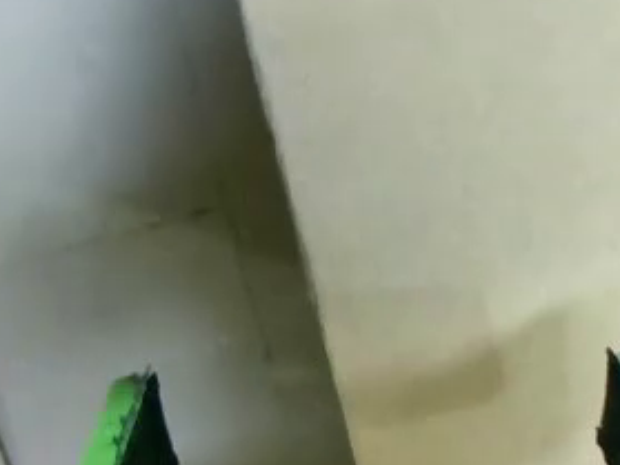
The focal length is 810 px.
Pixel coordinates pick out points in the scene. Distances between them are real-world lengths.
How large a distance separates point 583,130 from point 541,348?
0.156 feet

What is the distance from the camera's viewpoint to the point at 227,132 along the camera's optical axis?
0.832 ft

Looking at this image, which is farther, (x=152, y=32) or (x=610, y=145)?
(x=152, y=32)

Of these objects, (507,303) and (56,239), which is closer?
(507,303)

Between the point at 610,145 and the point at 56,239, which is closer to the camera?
the point at 610,145

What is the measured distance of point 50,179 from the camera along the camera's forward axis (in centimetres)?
24.7

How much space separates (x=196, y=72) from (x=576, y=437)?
154 mm

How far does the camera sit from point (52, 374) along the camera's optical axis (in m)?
0.263

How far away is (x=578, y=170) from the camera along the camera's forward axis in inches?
6.46

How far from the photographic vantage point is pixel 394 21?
5.79 inches

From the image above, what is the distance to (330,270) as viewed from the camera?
0.515 feet

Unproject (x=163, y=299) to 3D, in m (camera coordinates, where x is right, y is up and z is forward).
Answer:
(-0.048, -0.022, 0.264)

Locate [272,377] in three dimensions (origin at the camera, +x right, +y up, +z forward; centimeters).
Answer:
(-1.3, -5.0, 27.8)

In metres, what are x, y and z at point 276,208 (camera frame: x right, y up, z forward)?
(-0.011, 0.008, 0.264)

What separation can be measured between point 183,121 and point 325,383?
0.340 ft

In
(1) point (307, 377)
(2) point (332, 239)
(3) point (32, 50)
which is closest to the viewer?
(2) point (332, 239)

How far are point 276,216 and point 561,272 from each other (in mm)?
116

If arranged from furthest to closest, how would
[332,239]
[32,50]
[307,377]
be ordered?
[307,377] → [32,50] → [332,239]

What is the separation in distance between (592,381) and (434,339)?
3.9cm

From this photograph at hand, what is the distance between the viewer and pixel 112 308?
261 millimetres

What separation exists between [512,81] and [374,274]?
47mm

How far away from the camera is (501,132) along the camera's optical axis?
0.518 ft

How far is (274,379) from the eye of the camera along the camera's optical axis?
0.278m
